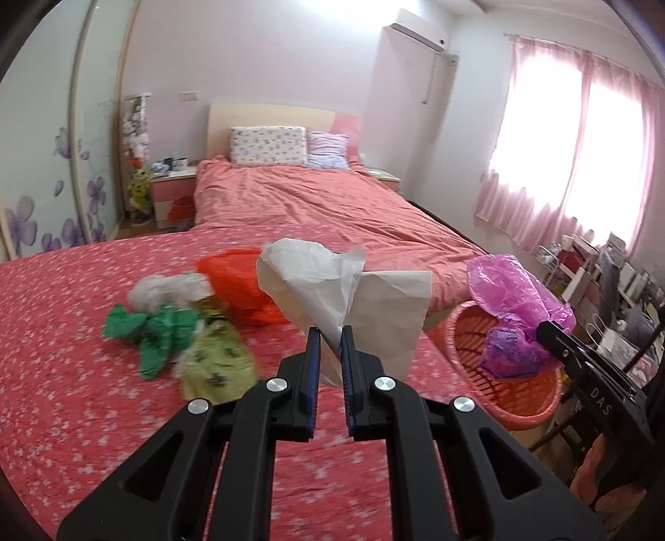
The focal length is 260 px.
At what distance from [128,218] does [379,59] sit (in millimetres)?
2993

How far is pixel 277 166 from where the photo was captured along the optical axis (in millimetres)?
1981

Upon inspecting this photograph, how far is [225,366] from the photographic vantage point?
0.22 meters

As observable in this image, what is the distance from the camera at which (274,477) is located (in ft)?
0.53

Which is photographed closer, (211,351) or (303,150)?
(211,351)

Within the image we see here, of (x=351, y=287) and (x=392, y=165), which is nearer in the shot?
(x=351, y=287)

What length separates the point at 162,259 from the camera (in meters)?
0.37

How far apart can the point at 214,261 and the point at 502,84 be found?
10.411 feet

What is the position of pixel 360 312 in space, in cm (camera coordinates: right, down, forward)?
(1.5, 2.1, 12.9)

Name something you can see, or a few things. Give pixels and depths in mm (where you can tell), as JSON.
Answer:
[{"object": "red floral bedspread", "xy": [62, 354]}, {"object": "green bag", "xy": [154, 333], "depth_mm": 222}, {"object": "salmon duvet", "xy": [316, 199], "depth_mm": 1480}, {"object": "crumpled white paper sheet", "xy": [333, 286], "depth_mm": 124}, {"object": "nightstand", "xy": [173, 195], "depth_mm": 1693}, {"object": "basket", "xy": [515, 391], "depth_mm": 404}]

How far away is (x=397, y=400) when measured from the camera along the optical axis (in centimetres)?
6.5

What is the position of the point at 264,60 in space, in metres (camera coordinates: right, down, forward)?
(-0.596, -1.869, 1.641)

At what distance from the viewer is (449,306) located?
0.91 metres

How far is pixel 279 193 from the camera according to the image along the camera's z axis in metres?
1.52

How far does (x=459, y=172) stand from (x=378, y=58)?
1.60 meters

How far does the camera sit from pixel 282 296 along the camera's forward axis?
0.437 feet

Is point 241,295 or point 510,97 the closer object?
point 241,295

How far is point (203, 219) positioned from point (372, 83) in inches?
89.38
